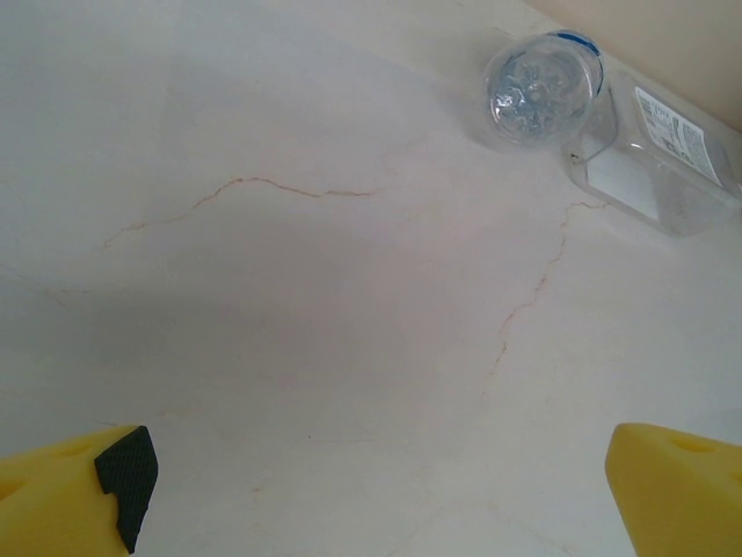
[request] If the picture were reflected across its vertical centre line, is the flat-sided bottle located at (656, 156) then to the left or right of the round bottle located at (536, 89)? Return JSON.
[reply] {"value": "left"}
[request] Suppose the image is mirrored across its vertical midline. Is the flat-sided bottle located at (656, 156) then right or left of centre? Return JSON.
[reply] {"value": "left"}
